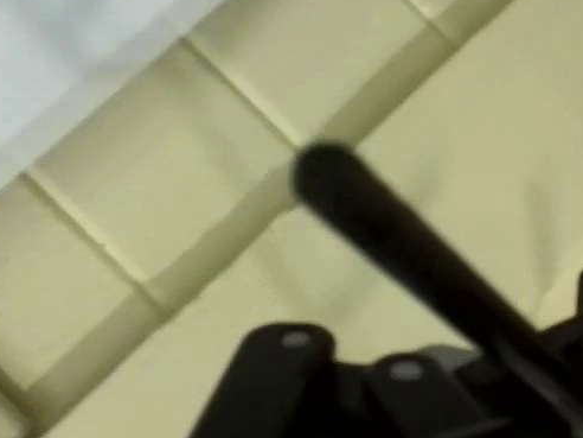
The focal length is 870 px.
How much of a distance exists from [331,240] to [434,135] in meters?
0.061

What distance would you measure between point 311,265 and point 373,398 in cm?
23.4

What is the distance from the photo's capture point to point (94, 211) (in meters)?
0.364

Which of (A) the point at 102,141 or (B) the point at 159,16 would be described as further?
(A) the point at 102,141

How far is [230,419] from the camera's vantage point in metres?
0.112

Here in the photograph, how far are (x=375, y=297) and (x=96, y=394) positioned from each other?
0.111 meters

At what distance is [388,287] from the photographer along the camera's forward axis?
1.141 ft

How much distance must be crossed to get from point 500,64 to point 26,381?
228 mm

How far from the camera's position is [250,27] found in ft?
1.234

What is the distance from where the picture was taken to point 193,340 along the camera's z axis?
34.7 cm

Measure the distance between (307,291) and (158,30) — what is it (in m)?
0.112

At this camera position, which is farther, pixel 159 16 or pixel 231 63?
pixel 231 63

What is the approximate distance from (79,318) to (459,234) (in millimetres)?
153

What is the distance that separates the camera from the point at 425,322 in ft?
1.134

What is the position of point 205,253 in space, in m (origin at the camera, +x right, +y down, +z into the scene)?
(-0.033, 0.014, 0.363)

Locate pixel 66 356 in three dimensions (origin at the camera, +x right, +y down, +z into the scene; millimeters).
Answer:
(-85, 53, 357)

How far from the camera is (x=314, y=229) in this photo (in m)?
0.351

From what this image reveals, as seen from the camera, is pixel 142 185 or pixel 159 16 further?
pixel 142 185

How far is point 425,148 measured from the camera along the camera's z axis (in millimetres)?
356

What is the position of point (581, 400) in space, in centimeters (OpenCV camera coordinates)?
(3.5, 2.2, 10.2)

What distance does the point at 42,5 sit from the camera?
0.308 m
